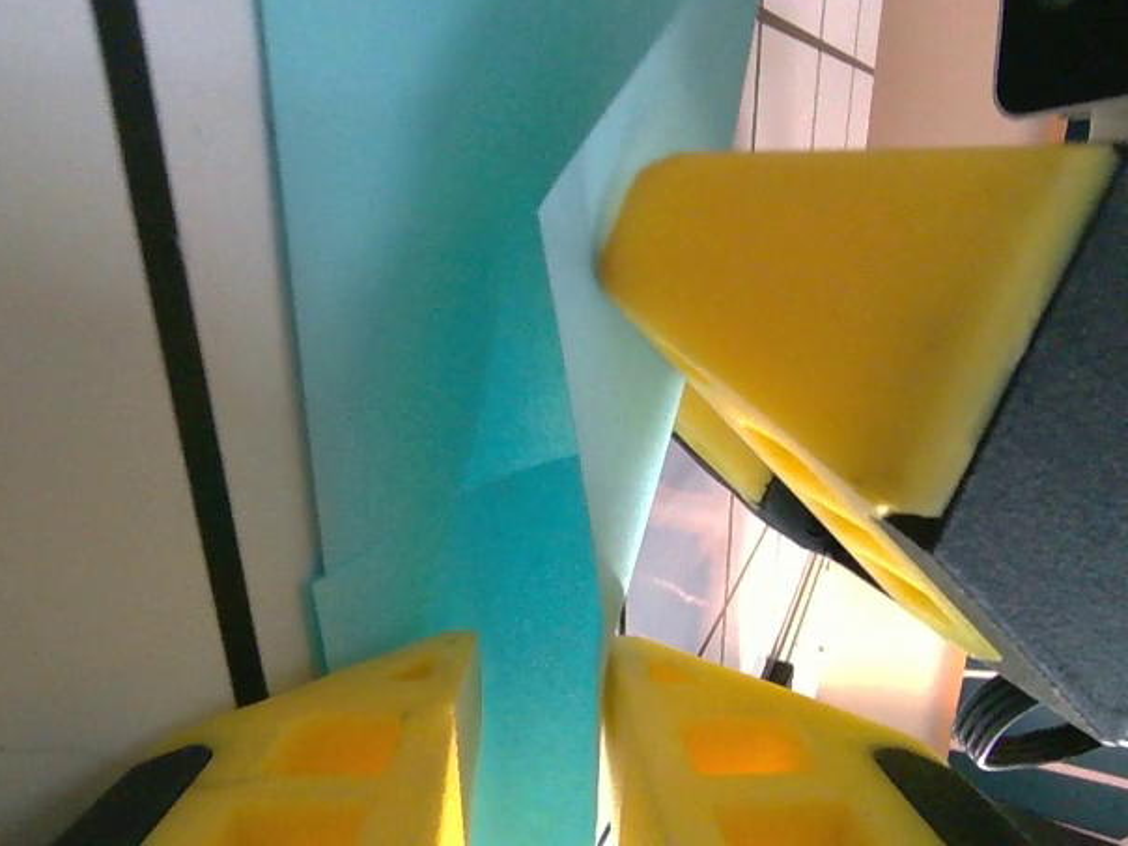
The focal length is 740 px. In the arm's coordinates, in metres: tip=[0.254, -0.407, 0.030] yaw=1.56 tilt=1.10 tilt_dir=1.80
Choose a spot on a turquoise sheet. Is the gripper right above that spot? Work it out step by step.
Turquoise sheet: pixel (441, 81)
Spot straight below the gripper: (529, 668)
Gap right in the picture ~ 0.001 m
Gap up in the picture ~ 0.071 m
Picture right, in the arm's axes = (cos(yaw), sin(yaw)) = (cos(1.56), sin(1.56)) = (0.011, 1.000)
Picture up, in the arm's axes = (-sin(yaw), cos(yaw)) = (-1.000, 0.011)
Move = gap right * picture right + gap up * picture up = 0.001 * (0.011, 1.000) + 0.071 * (-1.000, 0.011) = (-0.071, 0.002) m
Target = tip + move = (0.254, -0.407) + (-0.071, 0.002) = (0.183, -0.405) m
Distance to move = sqrt((-0.071)**2 + 0.002**2) = 0.071 m
Lined up (within 0.02 m)? 0.071 >= 0.02, so no
